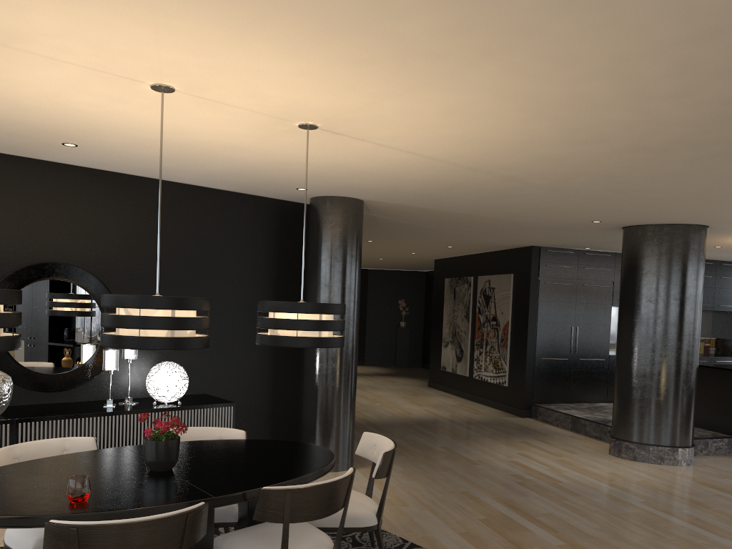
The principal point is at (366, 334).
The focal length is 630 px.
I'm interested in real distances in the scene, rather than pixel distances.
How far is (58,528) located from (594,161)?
12.8 feet

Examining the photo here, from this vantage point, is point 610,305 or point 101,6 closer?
point 101,6

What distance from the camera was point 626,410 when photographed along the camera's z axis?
7.41 meters

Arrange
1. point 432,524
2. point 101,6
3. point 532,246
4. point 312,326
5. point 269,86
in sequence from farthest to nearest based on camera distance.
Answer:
point 532,246
point 432,524
point 312,326
point 269,86
point 101,6

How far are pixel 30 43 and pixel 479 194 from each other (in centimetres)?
394

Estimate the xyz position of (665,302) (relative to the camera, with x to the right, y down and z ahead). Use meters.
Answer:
(3.39, -0.37, 7.15)

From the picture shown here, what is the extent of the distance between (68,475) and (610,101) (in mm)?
3275

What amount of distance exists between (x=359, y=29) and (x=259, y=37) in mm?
424

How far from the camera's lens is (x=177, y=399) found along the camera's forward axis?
5.38 metres

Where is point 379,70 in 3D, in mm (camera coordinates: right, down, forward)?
(63, -1198, 2856)

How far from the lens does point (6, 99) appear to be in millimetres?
3517

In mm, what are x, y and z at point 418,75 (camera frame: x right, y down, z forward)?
(241, -1192, 2898)

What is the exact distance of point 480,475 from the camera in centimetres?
641

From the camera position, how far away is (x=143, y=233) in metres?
5.61

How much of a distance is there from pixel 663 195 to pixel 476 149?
2.27m

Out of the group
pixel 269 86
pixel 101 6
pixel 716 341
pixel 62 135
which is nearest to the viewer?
pixel 101 6

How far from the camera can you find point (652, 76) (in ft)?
9.16

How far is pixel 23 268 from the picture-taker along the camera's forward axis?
196 inches

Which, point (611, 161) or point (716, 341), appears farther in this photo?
point (716, 341)

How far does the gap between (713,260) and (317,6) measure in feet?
35.5

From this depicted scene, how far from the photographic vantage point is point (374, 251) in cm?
1212

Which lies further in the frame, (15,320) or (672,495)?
(672,495)

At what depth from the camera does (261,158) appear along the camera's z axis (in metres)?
4.69
